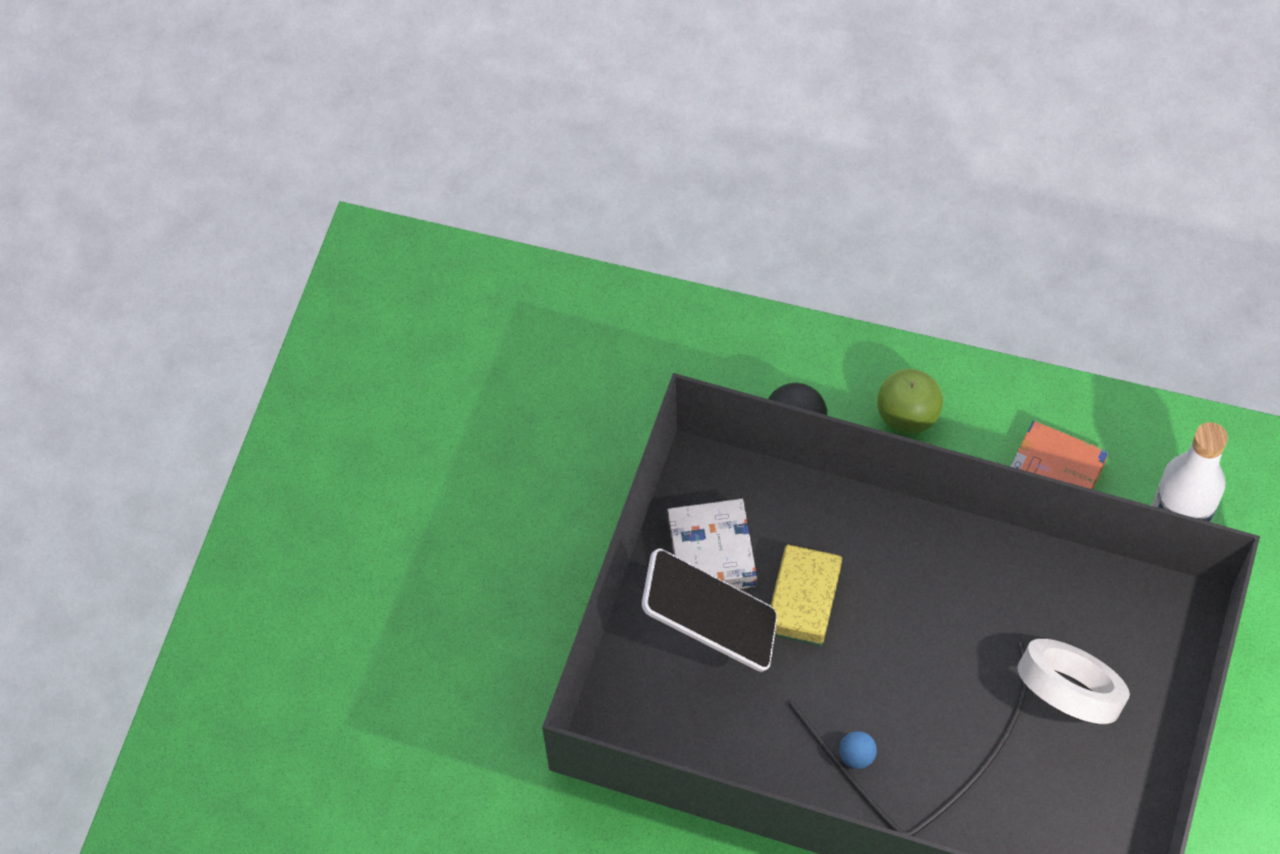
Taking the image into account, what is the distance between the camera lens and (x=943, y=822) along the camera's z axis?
2.395m

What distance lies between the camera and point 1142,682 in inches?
96.73

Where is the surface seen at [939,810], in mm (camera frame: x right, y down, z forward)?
(290, 372, 2395)

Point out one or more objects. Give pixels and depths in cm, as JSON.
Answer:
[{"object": "ball", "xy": [857, 750], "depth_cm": 239.4}]

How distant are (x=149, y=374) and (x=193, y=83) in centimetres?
48.0

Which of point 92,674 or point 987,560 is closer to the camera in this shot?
point 987,560

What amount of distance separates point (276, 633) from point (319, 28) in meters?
1.360

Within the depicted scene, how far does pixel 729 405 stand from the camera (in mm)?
2513

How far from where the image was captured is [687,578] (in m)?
2.412

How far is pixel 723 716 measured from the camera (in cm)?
245.1

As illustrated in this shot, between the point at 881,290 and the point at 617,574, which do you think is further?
the point at 881,290

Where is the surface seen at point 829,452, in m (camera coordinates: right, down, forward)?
(0.194, 0.026, 2.532)

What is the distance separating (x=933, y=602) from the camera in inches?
98.52

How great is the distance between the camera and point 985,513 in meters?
2.537

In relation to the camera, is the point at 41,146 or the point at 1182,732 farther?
the point at 41,146

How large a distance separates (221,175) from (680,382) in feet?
3.989

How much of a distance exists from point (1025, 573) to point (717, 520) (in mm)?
318

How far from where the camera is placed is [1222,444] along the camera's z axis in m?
2.322
